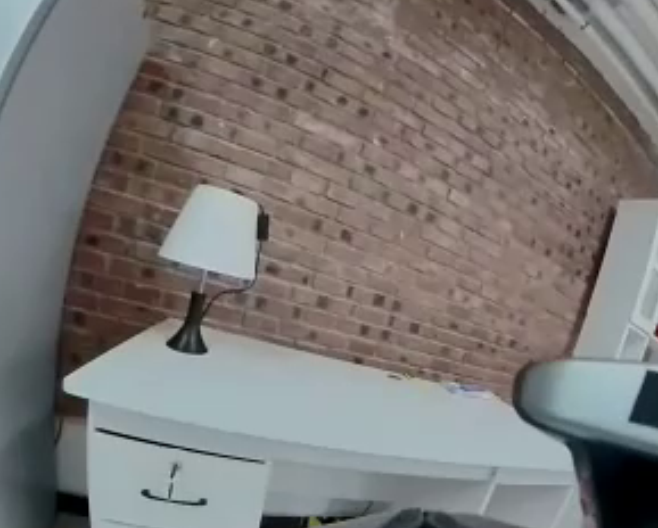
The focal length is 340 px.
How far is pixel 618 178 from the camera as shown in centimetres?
159.0

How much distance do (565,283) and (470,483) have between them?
1277 mm

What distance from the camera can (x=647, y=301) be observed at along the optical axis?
50.18 inches

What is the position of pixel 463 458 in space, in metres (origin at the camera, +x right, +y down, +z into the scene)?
(0.261, 0.393, 0.584)

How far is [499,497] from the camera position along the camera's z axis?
89.6cm

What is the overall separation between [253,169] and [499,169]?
3.215 feet

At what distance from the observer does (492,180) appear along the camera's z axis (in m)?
1.358

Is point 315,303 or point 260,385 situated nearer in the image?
point 260,385

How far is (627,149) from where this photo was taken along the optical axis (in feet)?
5.281

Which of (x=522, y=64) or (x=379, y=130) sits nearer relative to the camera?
(x=379, y=130)

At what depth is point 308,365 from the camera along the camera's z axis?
1.009 metres

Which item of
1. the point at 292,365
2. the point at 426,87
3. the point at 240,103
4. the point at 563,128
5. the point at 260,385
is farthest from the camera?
the point at 563,128

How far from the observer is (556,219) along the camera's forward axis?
1465 millimetres

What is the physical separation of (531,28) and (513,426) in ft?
5.929

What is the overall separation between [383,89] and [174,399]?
117.3cm

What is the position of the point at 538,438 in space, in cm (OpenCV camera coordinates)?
(62.3, 51.9, 82.1)

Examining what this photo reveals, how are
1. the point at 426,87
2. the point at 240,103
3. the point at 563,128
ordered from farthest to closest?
the point at 563,128 → the point at 426,87 → the point at 240,103

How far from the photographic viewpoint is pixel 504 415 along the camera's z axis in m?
0.982

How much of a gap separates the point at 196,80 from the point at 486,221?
116.9cm

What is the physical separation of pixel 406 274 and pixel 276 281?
1.552 feet

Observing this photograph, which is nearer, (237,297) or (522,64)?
(237,297)

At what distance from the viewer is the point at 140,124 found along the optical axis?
1.049 m

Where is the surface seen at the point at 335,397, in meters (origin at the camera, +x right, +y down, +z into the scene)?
(0.008, 0.310, 0.777)
